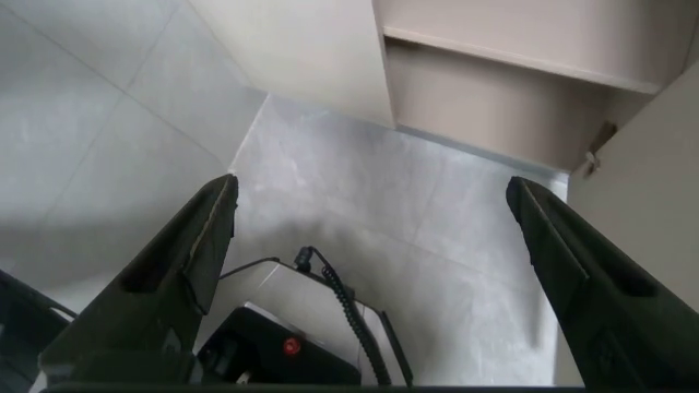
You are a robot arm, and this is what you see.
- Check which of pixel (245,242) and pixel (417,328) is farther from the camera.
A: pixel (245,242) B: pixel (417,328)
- A
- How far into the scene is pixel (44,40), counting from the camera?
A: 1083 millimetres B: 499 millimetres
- B
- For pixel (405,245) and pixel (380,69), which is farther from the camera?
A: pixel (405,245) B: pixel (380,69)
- A
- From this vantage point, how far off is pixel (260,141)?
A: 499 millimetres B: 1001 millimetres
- B
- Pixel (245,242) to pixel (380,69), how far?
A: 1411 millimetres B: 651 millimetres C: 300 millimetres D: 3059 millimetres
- B
